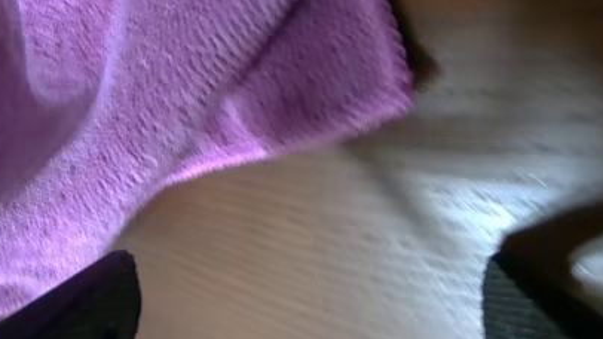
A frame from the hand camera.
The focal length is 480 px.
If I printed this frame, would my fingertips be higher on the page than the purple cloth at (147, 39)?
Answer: No.
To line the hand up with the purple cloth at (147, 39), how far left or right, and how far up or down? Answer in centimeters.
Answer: About 3.7 cm left and 3.9 cm up.
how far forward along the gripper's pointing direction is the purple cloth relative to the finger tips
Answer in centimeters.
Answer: Around 3.8 cm to go.
